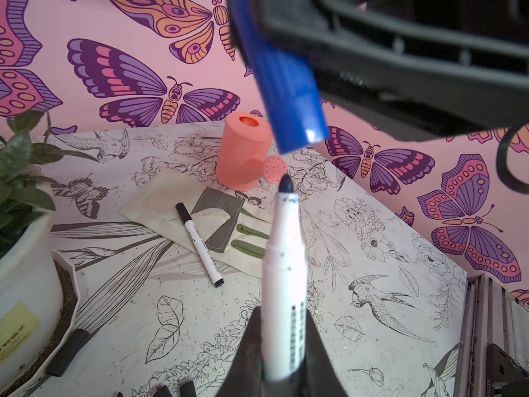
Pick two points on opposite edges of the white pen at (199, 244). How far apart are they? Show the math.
Real size ≈ 13.7 cm
Opposite edges: (179, 203), (220, 285)
Apparent size = √((220 - 179)² + (285 - 203)²) = 92 px
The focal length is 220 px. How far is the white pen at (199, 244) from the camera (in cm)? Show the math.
Depth = focal length × real size / apparent size = 220 × 13.7 / 92 = 32.8 cm
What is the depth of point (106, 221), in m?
0.320
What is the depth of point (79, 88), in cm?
39.6
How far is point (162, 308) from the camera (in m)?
0.268
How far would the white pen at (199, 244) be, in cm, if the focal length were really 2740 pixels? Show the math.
Depth = focal length × real size / apparent size = 2740 × 13.7 / 92 = 408.0 cm
